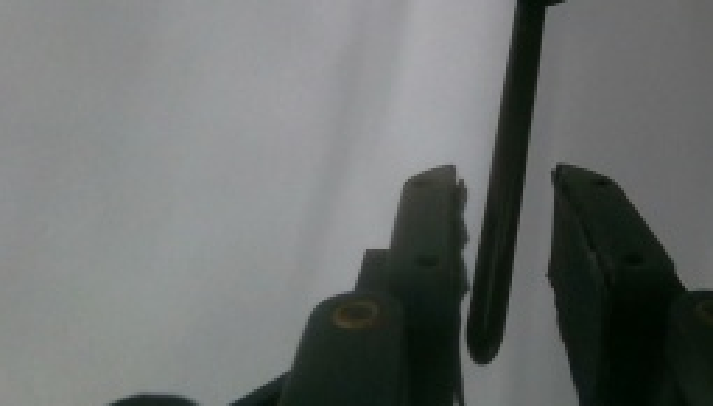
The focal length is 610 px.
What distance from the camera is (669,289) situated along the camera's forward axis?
0.233 feet

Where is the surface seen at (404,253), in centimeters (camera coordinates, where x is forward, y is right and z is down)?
(8.5, 0.7, 0.7)

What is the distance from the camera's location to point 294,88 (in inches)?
6.69

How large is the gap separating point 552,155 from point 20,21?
0.490 feet

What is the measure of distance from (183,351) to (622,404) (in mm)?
116

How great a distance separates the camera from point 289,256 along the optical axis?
0.537 ft

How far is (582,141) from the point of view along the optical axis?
0.162m

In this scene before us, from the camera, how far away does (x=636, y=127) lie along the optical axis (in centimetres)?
16.2

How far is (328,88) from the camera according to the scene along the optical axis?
0.169 meters

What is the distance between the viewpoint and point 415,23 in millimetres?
170

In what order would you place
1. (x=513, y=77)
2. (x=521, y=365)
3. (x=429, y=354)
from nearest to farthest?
(x=429, y=354), (x=513, y=77), (x=521, y=365)

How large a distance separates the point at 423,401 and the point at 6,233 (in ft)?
0.436

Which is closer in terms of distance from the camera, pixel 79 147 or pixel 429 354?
pixel 429 354

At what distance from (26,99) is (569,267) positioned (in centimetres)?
15.0

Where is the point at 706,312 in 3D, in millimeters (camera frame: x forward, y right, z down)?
(66, 41, 13)

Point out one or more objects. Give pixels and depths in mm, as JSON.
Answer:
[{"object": "thin black rod", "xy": [521, 71], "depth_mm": 107}]

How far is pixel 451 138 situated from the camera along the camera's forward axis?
165 mm

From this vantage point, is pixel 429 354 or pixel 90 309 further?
pixel 90 309
